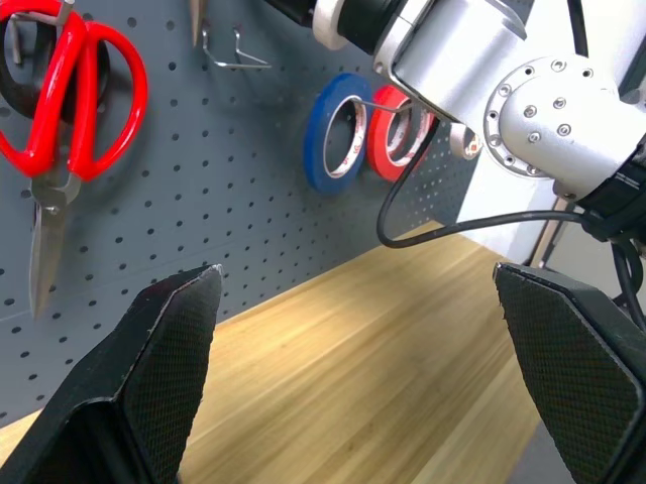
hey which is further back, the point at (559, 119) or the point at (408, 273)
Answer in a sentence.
The point at (408, 273) sits farther back.
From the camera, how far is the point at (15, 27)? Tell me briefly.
About 18.9 cm.
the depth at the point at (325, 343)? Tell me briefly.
43.0 cm or so.
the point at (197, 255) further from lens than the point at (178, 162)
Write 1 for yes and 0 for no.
1
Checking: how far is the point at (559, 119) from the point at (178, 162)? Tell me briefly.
About 25.3 cm apart.
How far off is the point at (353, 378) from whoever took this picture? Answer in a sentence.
The camera is 39.9 cm from the point at (353, 378).
